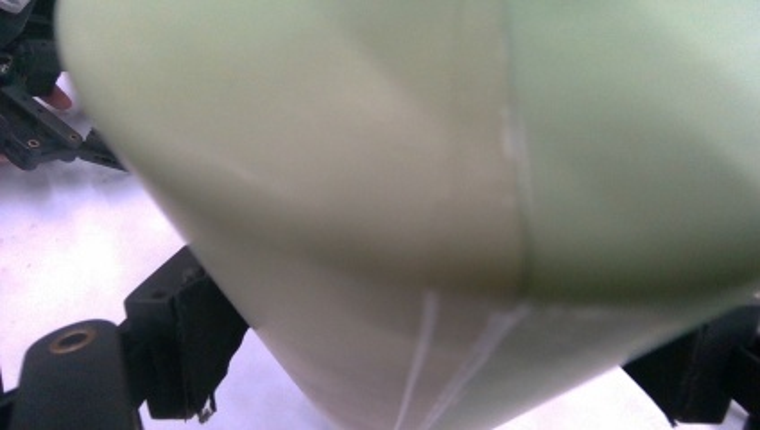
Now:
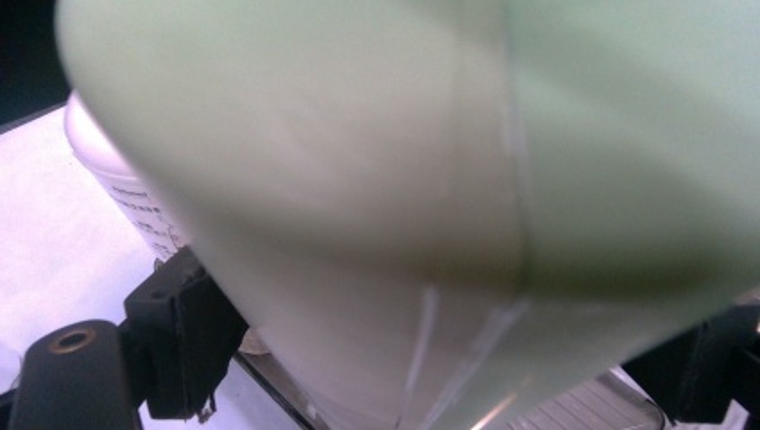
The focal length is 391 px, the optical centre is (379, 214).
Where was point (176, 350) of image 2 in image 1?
on the gripper
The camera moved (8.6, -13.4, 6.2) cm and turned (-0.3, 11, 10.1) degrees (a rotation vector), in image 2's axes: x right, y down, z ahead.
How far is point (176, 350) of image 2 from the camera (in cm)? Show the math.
Same point in image 1: it moves with the camera, so can't triangulate
Depth ~ 6.4 cm
